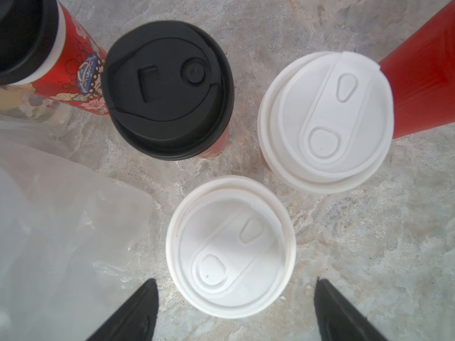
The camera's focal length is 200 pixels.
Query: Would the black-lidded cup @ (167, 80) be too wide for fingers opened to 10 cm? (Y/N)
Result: N.
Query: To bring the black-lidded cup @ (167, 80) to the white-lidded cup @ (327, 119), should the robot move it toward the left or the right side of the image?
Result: Right.
